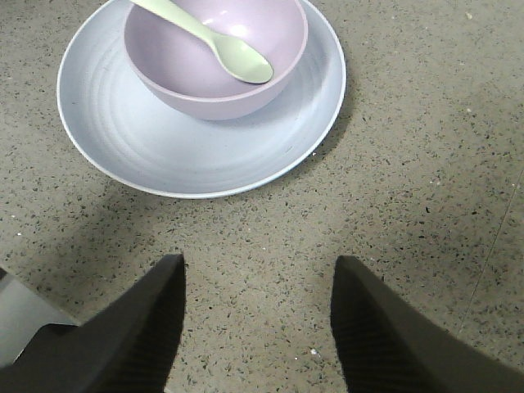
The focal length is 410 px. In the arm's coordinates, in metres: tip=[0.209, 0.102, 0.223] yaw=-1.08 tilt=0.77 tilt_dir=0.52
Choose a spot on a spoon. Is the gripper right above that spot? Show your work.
Spoon: pixel (239, 59)
Spot straight below the gripper: (261, 323)
Error right in the image ≈ -0.021 m
Error up in the image ≈ 0.207 m
Image right, in the arm's axes = (cos(yaw), sin(yaw)) = (cos(-1.08), sin(-1.08)) = (0.471, -0.882)
Image up, in the arm's axes = (-sin(yaw), cos(yaw)) = (0.882, 0.471)
Move = error right * image right + error up * image up = -0.021 * (0.471, -0.882) + 0.207 * (0.882, 0.471) = (0.173, 0.116) m
Target = tip + move = (0.209, 0.102) + (0.173, 0.116) = (0.382, 0.218) m
Length of the move = sqrt(0.173^2 + 0.116^2) = 0.208 m
Lined up (within 0.02 m)? 0.208 >= 0.02, so no
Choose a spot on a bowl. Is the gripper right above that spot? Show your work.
Bowl: pixel (173, 63)
Spot straight below the gripper: (261, 323)
Error right in the image ≈ -0.073 m
Error up in the image ≈ 0.198 m
Image right, in the arm's axes = (cos(yaw), sin(yaw)) = (cos(-1.08), sin(-1.08)) = (0.471, -0.882)
Image up, in the arm's axes = (-sin(yaw), cos(yaw)) = (0.882, 0.471)
Move = error right * image right + error up * image up = -0.073 * (0.471, -0.882) + 0.198 * (0.882, 0.471) = (0.140, 0.158) m
Target = tip + move = (0.209, 0.102) + (0.140, 0.158) = (0.349, 0.260) m
Length of the move = sqrt(0.140^2 + 0.158^2) = 0.211 m
Lined up (within 0.02 m)? 0.211 >= 0.02, so no
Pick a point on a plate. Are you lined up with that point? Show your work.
Plate: pixel (159, 151)
Spot straight below the gripper: (261, 323)
Error right in the image ≈ -0.077 m
Error up in the image ≈ 0.121 m
Image right, in the arm's axes = (cos(yaw), sin(yaw)) = (cos(-1.08), sin(-1.08)) = (0.471, -0.882)
Image up, in the arm's axes = (-sin(yaw), cos(yaw)) = (0.882, 0.471)
Move = error right * image right + error up * image up = -0.077 * (0.471, -0.882) + 0.121 * (0.882, 0.471) = (0.070, 0.125) m
Target = tip + move = (0.209, 0.102) + (0.070, 0.125) = (0.279, 0.227) m
Length of the move = sqrt(0.070^2 + 0.125^2) = 0.143 m
Lined up (within 0.02 m)? 0.143 >= 0.02, so no
